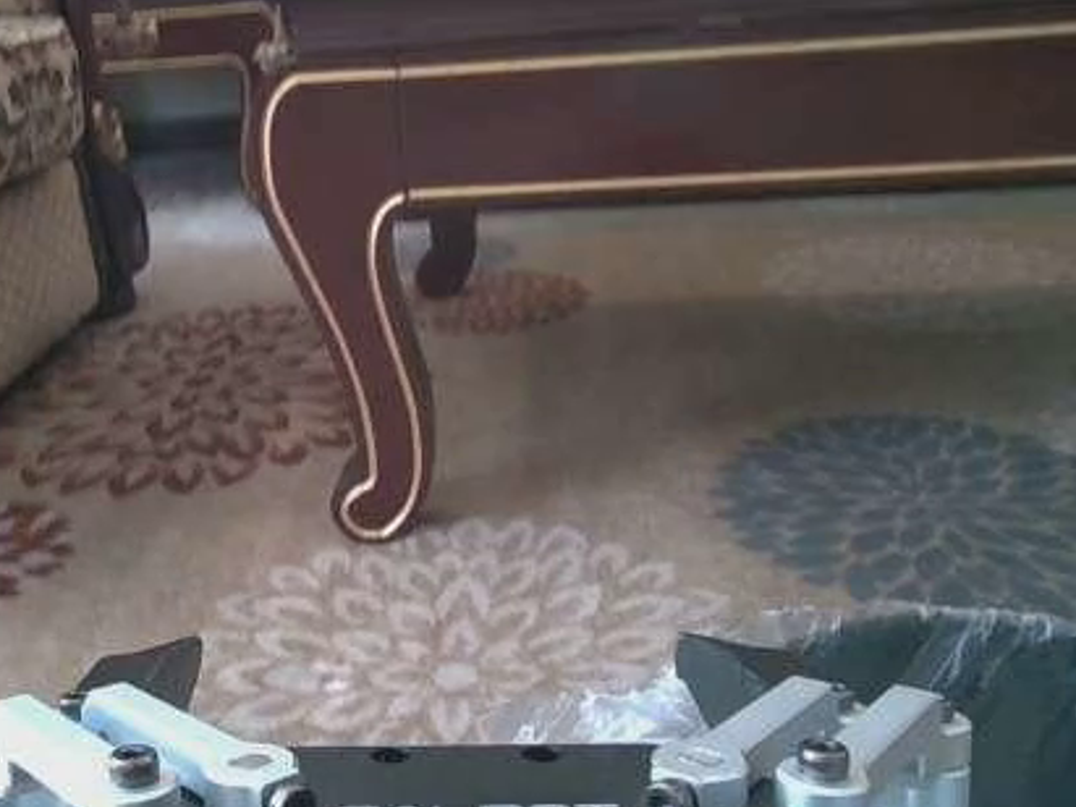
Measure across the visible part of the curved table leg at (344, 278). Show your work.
Real span ≈ 40.7 cm
Edge pixels: (319, 76), (377, 541)
Span in the image = √((377 − 319)² + (541 − 76)²) = 469 px
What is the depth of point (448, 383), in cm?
126.4
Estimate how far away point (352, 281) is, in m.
0.845
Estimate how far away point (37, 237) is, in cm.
130.8
